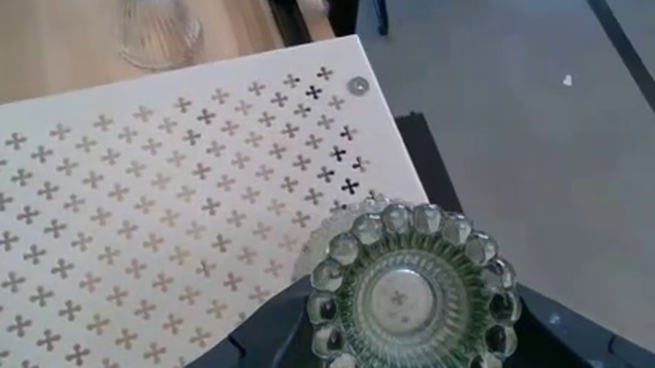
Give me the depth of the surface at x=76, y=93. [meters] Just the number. 0.21
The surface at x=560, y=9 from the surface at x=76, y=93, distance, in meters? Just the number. 1.74
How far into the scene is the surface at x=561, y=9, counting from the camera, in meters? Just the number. 1.60
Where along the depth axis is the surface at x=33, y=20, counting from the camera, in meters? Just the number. 0.41
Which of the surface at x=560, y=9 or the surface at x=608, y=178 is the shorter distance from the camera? surface at x=608, y=178
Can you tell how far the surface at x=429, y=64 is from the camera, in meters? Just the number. 1.46
